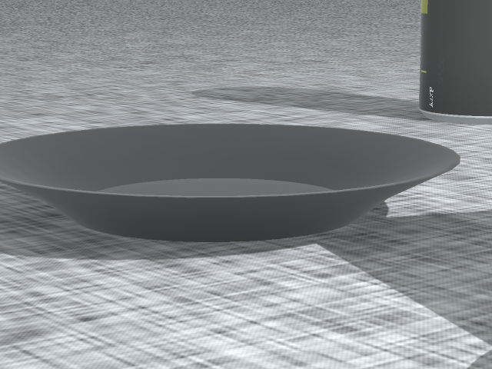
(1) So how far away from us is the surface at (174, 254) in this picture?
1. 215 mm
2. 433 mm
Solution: 2
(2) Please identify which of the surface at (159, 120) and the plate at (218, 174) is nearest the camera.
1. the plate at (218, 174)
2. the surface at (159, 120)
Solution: 1
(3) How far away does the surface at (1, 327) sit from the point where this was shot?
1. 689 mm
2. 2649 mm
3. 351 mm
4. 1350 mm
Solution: 3
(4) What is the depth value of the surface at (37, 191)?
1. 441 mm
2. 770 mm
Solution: 1
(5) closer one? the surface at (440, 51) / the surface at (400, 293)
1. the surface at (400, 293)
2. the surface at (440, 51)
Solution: 1
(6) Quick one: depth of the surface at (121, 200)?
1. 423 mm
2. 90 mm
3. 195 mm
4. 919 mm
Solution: 1
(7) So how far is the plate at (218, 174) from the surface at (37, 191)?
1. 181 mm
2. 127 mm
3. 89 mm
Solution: 2
